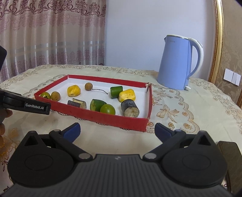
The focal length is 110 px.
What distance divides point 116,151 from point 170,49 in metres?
0.429

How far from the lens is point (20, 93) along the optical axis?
32.8cm

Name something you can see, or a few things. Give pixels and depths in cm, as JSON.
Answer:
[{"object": "dark cut cylinder", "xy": [130, 108], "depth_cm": 24.1}]

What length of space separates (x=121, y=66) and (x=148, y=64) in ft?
1.134

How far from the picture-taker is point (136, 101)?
32.7 cm

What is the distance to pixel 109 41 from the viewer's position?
131.1 centimetres

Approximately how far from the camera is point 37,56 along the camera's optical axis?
826 millimetres

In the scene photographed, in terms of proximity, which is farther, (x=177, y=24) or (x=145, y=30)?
(x=145, y=30)

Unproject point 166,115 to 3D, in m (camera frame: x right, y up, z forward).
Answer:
(0.129, -0.050, 0.274)

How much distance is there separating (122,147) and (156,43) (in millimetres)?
1129

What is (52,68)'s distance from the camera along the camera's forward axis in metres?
0.654

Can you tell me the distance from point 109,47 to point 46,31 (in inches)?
31.78

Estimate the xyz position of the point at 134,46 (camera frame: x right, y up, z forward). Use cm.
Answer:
(18.8, 55.3, 116.8)

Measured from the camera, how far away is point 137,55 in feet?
3.918

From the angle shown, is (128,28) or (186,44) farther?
(128,28)

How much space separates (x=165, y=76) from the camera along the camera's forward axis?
0.452 meters

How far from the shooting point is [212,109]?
0.298 metres

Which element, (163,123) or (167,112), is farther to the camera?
(167,112)
